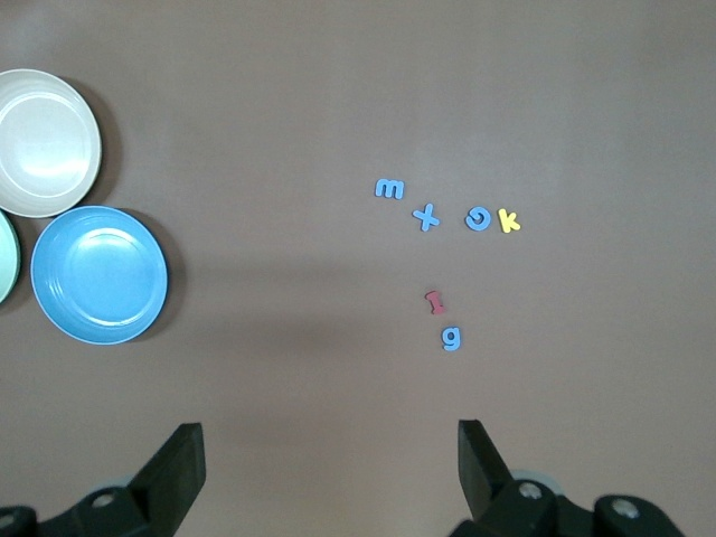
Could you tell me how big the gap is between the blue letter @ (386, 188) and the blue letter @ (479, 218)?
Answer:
About 9.3 cm
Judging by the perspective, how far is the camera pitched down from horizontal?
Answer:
About 83 degrees
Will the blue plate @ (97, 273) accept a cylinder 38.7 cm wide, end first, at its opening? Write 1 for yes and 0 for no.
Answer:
0
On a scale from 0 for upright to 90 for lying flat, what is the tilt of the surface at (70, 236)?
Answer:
About 68 degrees
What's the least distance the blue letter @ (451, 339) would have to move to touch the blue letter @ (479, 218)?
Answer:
About 13.7 cm
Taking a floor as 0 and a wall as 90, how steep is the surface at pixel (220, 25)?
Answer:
About 0 degrees
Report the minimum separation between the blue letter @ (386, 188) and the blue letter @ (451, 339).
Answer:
About 19.1 cm
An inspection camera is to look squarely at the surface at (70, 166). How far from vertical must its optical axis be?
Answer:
About 2 degrees
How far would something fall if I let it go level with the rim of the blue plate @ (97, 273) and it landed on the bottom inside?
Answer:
About 1.8 cm
